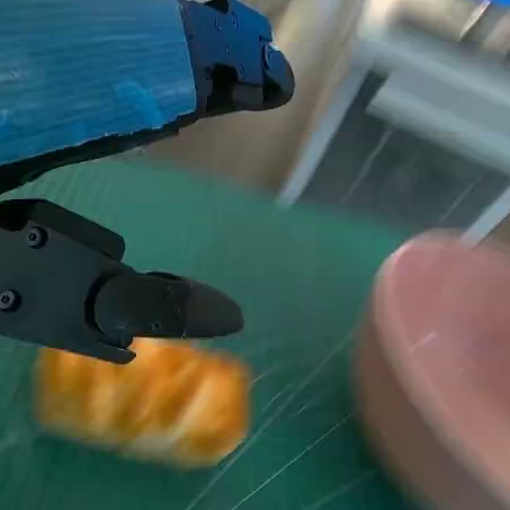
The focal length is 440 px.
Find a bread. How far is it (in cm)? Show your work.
Position in the image: (175, 405)
Edge pixels: (36, 376), (247, 418)
Size in the image = sqrt((247 - 36)**2 + (418 - 376)**2) = 215 px
Real size ~ 10.8 cm
Distance = focal length * real size / size in the image = 440 * 10.8 / 215 = 22.1 cm
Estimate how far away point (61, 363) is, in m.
0.209
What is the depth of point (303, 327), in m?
0.321
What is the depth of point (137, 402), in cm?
20.5
